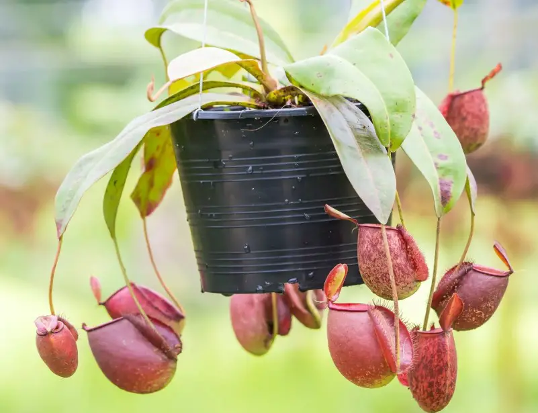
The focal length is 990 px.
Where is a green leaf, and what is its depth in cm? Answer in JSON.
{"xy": [121, 150], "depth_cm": 66.2}
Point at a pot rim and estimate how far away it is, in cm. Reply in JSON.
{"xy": [256, 112], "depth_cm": 67.2}
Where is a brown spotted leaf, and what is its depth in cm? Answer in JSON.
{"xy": [436, 154], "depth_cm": 65.6}
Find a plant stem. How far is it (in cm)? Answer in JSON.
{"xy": [394, 294], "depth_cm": 57.9}
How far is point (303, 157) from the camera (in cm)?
68.3
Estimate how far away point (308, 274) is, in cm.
69.2
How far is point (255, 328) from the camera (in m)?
0.811
